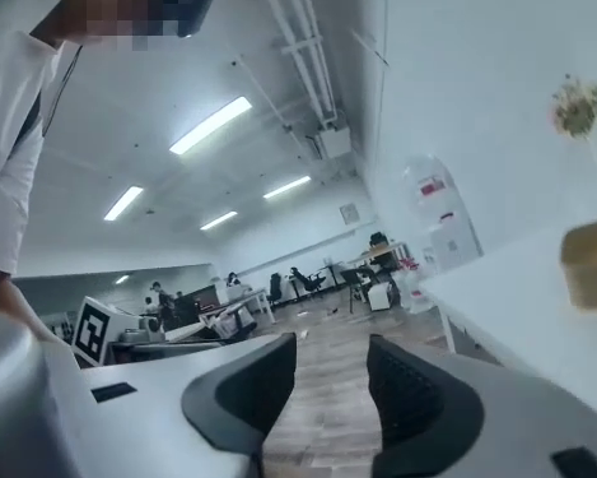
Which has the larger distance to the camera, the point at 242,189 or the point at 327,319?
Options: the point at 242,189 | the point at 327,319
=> the point at 242,189
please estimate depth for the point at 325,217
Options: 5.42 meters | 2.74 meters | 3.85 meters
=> 5.42 meters
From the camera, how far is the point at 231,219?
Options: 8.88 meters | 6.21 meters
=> 6.21 meters
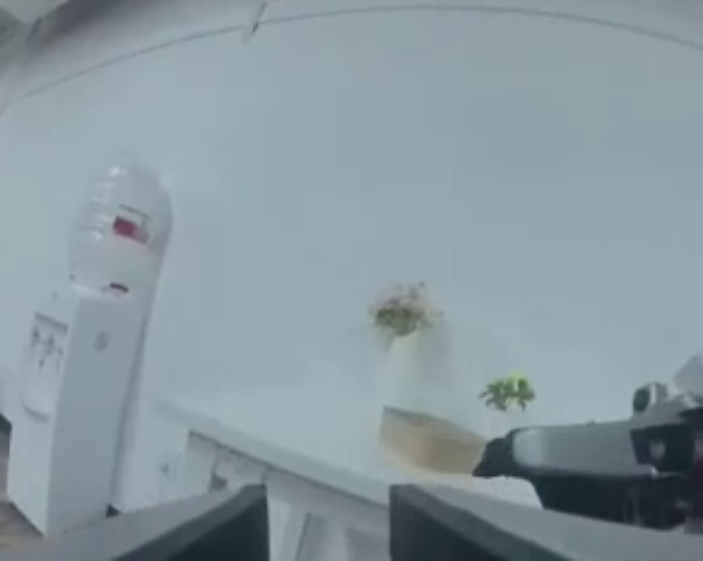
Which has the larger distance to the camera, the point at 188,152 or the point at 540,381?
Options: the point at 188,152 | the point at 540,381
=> the point at 188,152
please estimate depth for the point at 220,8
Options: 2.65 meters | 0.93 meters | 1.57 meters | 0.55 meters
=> 1.57 meters
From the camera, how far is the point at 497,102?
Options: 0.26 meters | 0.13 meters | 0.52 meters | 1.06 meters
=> 1.06 meters
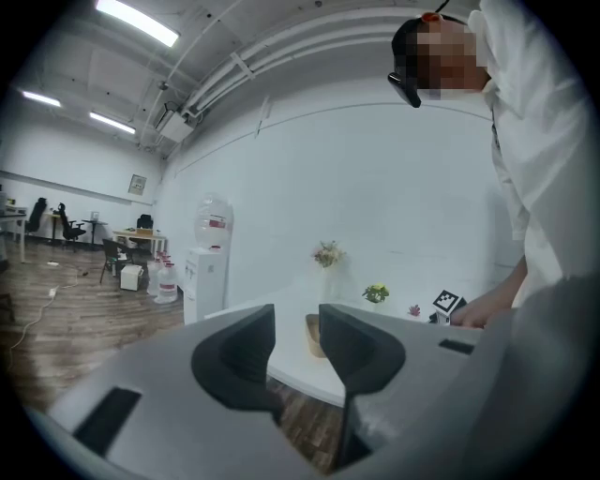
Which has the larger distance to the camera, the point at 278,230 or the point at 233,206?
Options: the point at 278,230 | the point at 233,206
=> the point at 233,206
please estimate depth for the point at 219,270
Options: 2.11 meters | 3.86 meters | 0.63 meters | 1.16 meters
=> 1.16 meters
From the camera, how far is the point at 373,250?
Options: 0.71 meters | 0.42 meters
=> 0.71 meters
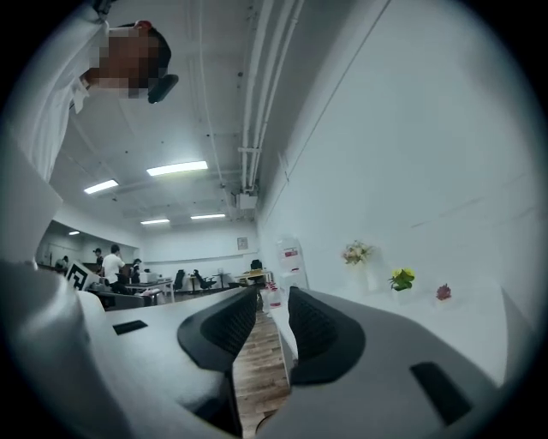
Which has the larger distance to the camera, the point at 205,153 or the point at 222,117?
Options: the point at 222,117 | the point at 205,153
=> the point at 205,153
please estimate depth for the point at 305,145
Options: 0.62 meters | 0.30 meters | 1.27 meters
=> 1.27 meters
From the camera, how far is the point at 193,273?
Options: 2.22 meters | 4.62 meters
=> 4.62 meters
